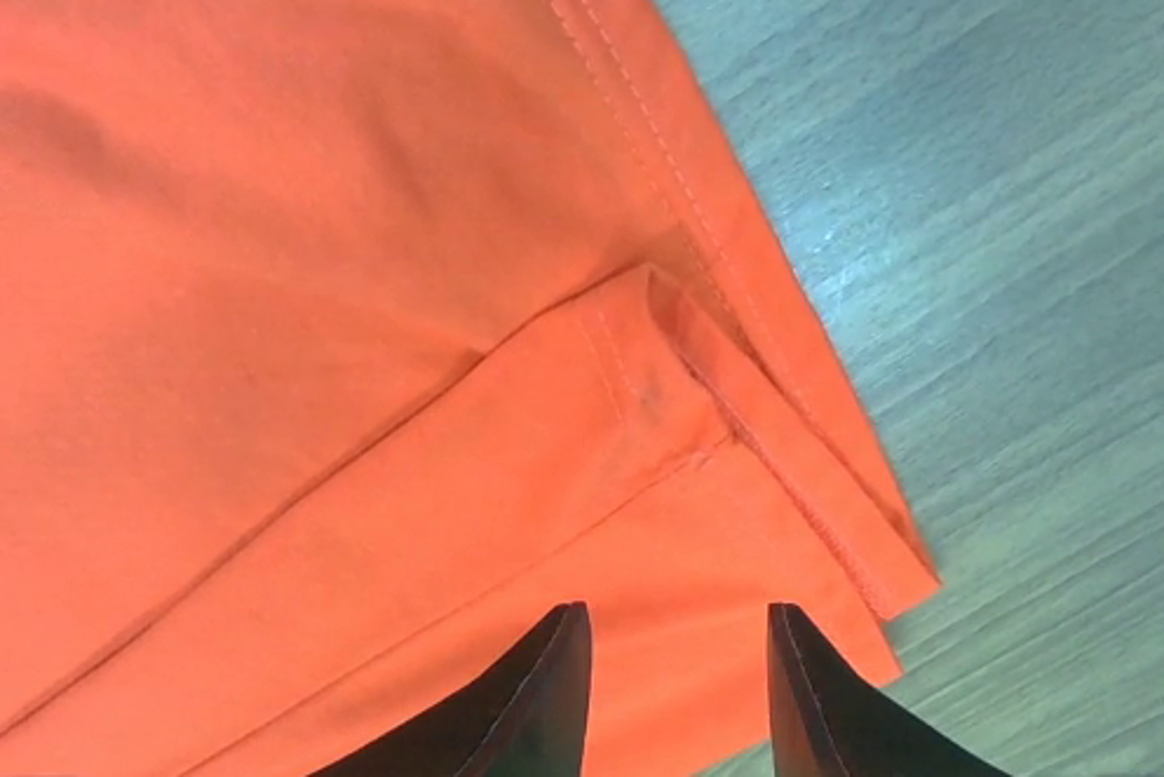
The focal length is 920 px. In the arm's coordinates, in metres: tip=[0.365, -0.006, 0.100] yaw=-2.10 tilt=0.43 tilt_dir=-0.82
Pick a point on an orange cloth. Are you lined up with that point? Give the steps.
Orange cloth: at (390, 334)
Going straight down, the gripper lands at: (639, 434)
Gap right in the image ≈ -0.054 m
Gap up in the image ≈ 0.027 m
Image right, in the arm's axes = (cos(yaw), sin(yaw)) = (cos(-2.10), sin(-2.10)) = (-0.505, -0.863)
Image up, in the arm's axes = (-sin(yaw), cos(yaw)) = (0.863, -0.505)
Move = gap right × image right + gap up × image up = -0.054 × (-0.505, -0.863) + 0.027 × (0.863, -0.505) = (0.051, 0.033) m
Goal = tip + move = (0.365, -0.006) + (0.051, 0.033) = (0.416, 0.027) m
Distance to move = √(0.051² + 0.033²) = 0.061 m
Lined up (within 0.02 m)? 0.061 ≥ 0.02, so no
